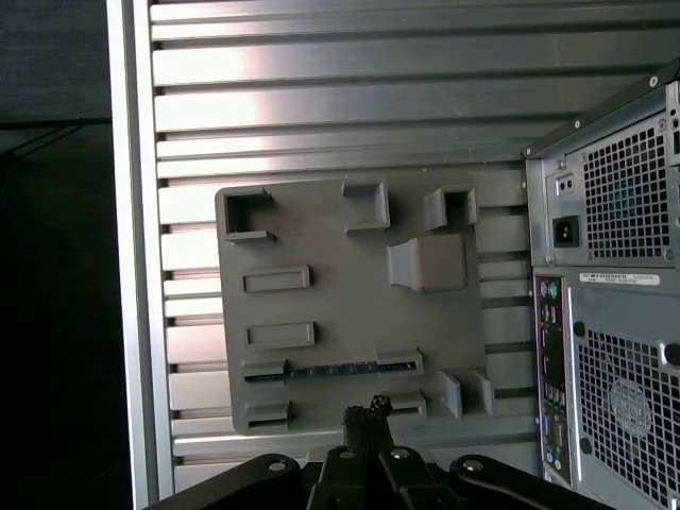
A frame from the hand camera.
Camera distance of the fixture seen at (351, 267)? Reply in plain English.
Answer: The estimated depth of the fixture seen at (351, 267) from the camera is 14.0 inches.
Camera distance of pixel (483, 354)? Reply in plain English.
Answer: The estimated depth of pixel (483, 354) from the camera is 14.1 inches.
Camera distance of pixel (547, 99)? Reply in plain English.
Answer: The estimated depth of pixel (547, 99) from the camera is 14.4 inches.
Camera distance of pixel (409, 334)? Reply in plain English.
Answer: The estimated depth of pixel (409, 334) from the camera is 14.0 inches.
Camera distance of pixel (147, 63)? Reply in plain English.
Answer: The estimated depth of pixel (147, 63) from the camera is 14.2 inches.
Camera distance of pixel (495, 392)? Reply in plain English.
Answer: The estimated depth of pixel (495, 392) from the camera is 14.3 inches.
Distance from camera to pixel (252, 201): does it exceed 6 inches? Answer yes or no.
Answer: yes
